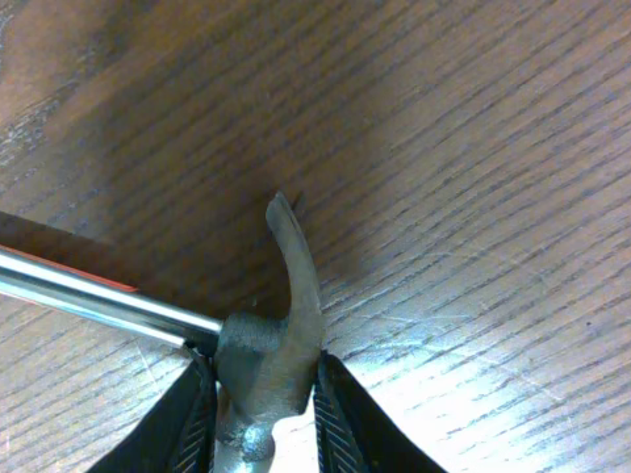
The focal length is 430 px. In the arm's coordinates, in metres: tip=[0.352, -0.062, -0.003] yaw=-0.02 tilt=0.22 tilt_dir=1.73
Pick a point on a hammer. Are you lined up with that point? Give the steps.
Hammer: at (233, 431)
Where the gripper would land: (262, 391)
Offset right in the picture ≈ -0.006 m
Offset up in the picture ≈ -0.007 m
Picture right, in the arm's axes = (cos(yaw), sin(yaw)) = (cos(-0.02), sin(-0.02)) = (1.000, -0.020)
Picture up, in the arm's axes = (-sin(yaw), cos(yaw)) = (0.020, 1.000)
Move = offset right · picture right + offset up · picture up = -0.006 · (1.000, -0.020) + (-0.007) · (0.020, 1.000) = (-0.006, -0.007) m
New position = tip + move = (0.352, -0.062) + (-0.006, -0.007) = (0.346, -0.069) m
Length of the move = √((-0.006)² + (-0.007)²) = 0.009 m
Lined up (within 0.02 m)? 0.009 < 0.02, so yes
